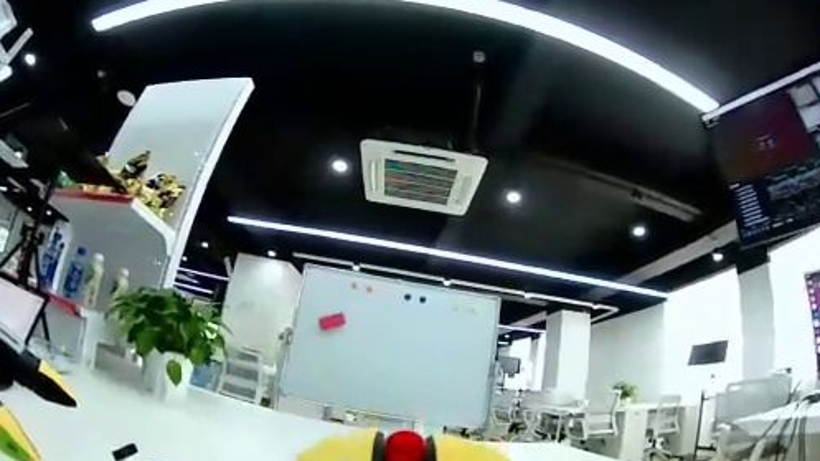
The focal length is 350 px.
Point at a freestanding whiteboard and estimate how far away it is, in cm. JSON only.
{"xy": [413, 349], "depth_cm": 142.8}
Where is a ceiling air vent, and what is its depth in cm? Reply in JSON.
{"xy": [413, 175], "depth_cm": 272.4}
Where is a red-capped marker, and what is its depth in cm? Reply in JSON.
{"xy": [405, 446], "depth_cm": 10.0}
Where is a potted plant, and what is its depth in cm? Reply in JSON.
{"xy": [179, 332], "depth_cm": 74.5}
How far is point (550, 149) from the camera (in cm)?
294.6
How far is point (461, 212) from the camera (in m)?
3.204
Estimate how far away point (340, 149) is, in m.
3.358
